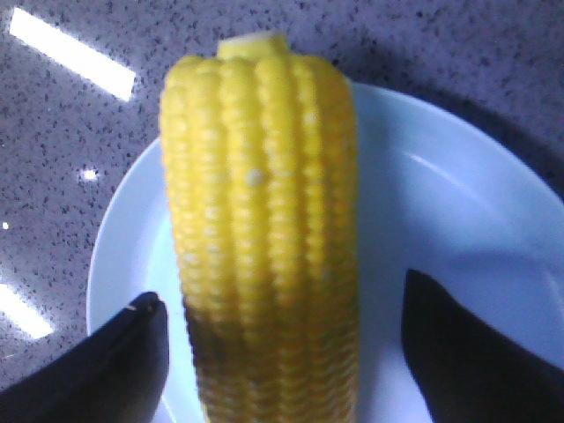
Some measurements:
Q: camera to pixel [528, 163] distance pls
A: 12.9 cm
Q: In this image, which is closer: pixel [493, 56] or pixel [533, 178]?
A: pixel [533, 178]
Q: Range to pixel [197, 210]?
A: 10.2 cm
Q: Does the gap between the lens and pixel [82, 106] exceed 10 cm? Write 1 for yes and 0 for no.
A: 1
